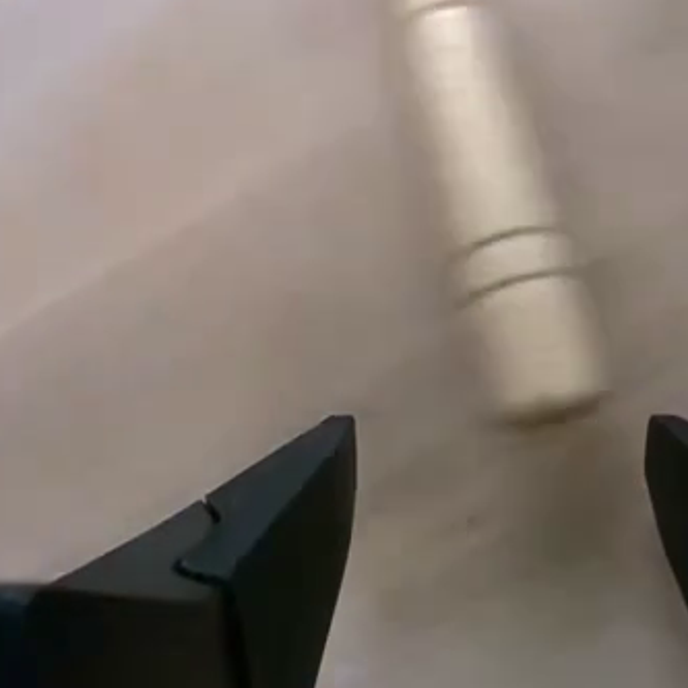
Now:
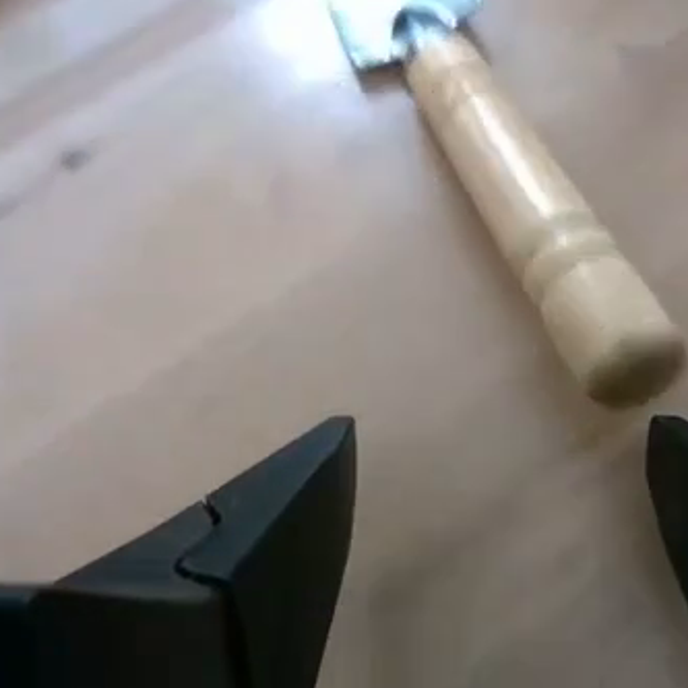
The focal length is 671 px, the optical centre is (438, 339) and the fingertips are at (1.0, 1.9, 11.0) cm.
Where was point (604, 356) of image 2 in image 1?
[521, 404]
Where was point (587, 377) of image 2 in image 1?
[504, 413]
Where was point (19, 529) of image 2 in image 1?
out of view
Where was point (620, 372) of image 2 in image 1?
[537, 417]
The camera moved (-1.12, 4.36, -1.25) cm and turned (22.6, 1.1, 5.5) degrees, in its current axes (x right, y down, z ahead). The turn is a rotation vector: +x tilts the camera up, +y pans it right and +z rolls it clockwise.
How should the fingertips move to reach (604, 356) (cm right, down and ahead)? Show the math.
Same point in image 1: (521, 404)
Lens distortion: small
Corrected for the turn = (521, 404) rotated by (-22.6, -1.1, -5.5) degrees = (538, 687)
Parallax in y = 687 − 356 = 331 px
Pixels from centre = 687 − 339 = 348 px
Depth = (focal length × move down − pixels from centre × move ahead) / parallax = (671 × 4.36 − 348 × (-1.25)) / 331 = (2925.56 − (-435)) / 331 = 3360.56 / 331 = 10.2 cm
Right of the camera = (x − centre x) × depth / focal length = (604 − 438) × 10.2 / 671 = 2.5 cm
Down from the camera = (y − centre y) × depth / focal length = (356 − 339) × 10.2 / 671 = 0.3 cm
Offset = (right, down, depth) − fingertips = (2.5, 0.3, 10.2) − (1.0, 1.9, 11.0) = (1.5, -1.6, -0.8) cm
Would closing now pinch that exact spot? maybe
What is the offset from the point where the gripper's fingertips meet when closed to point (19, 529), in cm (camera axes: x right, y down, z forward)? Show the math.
Same point in image 1: out of view, so can't triangulate
Depth by eye ≈ 14.2 cm
Right of the camera ≈ -9.0 cm
Down from the camera ≈ 4.1 cm
Offset = (right, down, depth) − fingertips = (-9.0, 4.1, 14.2) − (1.0, 1.9, 11.0) = (-10.0, 2.2, 3.2) cm
Would closing now pinch that exact spot? no
